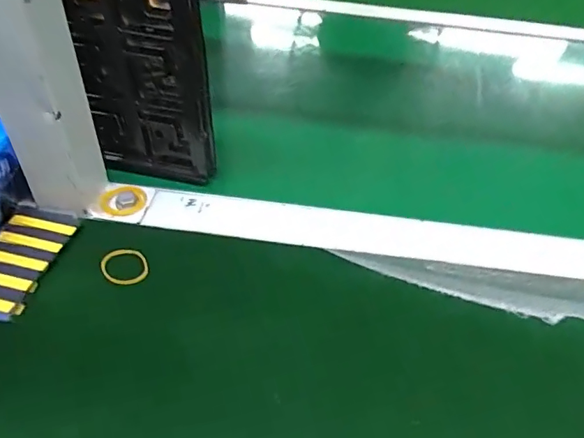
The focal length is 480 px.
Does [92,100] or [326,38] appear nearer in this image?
[92,100]

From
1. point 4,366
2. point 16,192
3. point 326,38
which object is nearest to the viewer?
point 4,366

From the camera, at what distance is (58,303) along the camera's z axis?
12.11 inches

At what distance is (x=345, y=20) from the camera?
2.282ft

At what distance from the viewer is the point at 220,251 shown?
348mm

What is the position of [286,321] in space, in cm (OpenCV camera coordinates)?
(-0.4, 6.6, 30.9)

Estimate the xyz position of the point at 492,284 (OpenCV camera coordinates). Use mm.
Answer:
(142, 46, 339)

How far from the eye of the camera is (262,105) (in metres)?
0.501

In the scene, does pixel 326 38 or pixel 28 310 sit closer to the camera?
pixel 28 310

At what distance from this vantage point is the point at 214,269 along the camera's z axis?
1.104 feet

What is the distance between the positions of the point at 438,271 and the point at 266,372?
0.480 ft

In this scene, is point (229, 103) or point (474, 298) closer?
point (474, 298)

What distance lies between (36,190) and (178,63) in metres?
0.144

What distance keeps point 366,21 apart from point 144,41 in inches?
18.10

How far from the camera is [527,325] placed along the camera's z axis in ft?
1.036

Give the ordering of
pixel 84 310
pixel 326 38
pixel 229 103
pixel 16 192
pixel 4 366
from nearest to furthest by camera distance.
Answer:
pixel 4 366, pixel 84 310, pixel 16 192, pixel 229 103, pixel 326 38

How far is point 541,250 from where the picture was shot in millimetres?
368

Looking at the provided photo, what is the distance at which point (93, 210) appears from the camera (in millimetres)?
361

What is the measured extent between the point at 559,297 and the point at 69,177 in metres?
0.362

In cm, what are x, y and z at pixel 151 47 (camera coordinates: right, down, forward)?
(-9.4, -11.5, 32.1)

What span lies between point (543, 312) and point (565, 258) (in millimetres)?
67

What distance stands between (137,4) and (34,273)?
0.609ft

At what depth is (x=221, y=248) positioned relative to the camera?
34.9 centimetres
